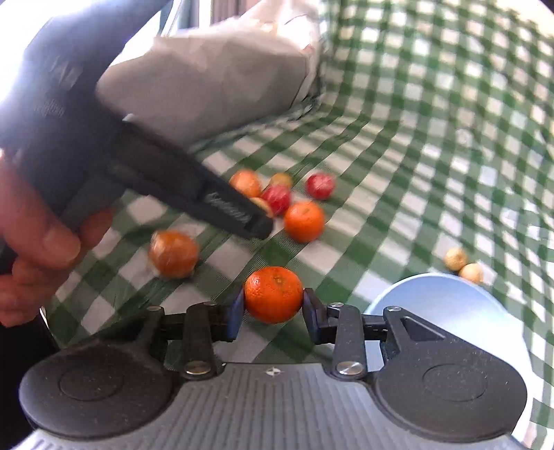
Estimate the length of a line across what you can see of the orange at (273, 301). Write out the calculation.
Physical span ≈ 3.1 cm
Endpoints: (272, 266), (275, 323)
Apparent span = sqrt((275 - 272)^2 + (323 - 266)^2) = 57 px
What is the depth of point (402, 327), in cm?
7.5
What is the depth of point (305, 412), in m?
0.043
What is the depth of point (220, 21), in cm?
68.6
